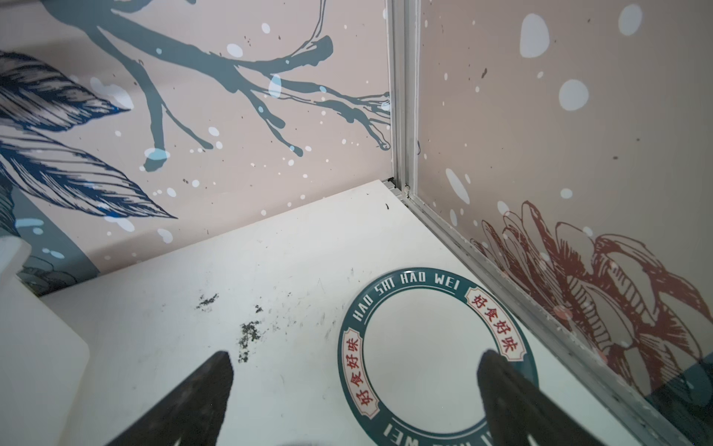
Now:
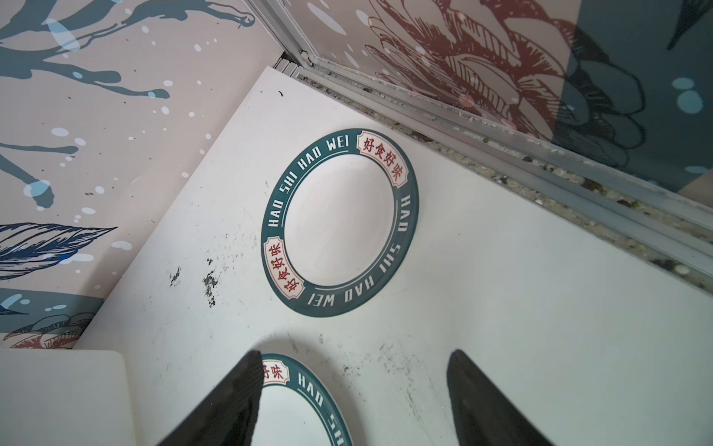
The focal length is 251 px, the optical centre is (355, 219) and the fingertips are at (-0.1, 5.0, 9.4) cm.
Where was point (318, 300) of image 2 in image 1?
[397, 436]
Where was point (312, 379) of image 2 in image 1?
out of view
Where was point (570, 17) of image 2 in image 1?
out of view
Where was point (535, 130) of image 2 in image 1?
[630, 377]
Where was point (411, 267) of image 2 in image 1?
out of view
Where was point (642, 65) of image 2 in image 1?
out of view
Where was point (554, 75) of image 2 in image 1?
[688, 353]
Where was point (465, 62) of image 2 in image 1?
[589, 290]
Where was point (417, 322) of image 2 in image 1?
out of view
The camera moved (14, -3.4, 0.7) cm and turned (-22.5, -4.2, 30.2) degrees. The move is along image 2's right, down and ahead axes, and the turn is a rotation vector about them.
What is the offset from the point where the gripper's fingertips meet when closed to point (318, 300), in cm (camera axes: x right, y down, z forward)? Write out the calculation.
Same point in image 1: (397, 436)
Lens distortion: small
With the camera's turn undone = (397, 436) rotated by (22.5, 4.2, -30.2) degrees = (470, 266)
Shift in x = 470 − 318 = 152 px
Pixels from centre = 470 − 355 = 115 px
Depth = (focal length × move right − pixels from centre × move ahead) / shift = (251 × 14 − 115 × 0.7) / 152 = (3514 − 80.5) / 152 = 3433.5 / 152 = 22.6 cm
Right of the camera ≈ -3.3 cm
Down from the camera ≈ 6.8 cm
Offset = (right, down, depth) − fingertips = (-3.3, 6.8, 22.6) − (-0.1, 5.0, 9.4) = (-3.2, 1.8, 13.2) cm
Between the fingers? no
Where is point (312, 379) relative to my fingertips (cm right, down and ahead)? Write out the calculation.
Same point in image 1: out of view, so can't triangulate
Depth ≈ 20.6 cm
Right of the camera ≈ -3.5 cm
Down from the camera ≈ 12.4 cm
Offset = (right, down, depth) − fingertips = (-3.5, 12.4, 20.6) − (-0.1, 5.0, 9.4) = (-3.4, 7.4, 11.2) cm
Between the fingers? no
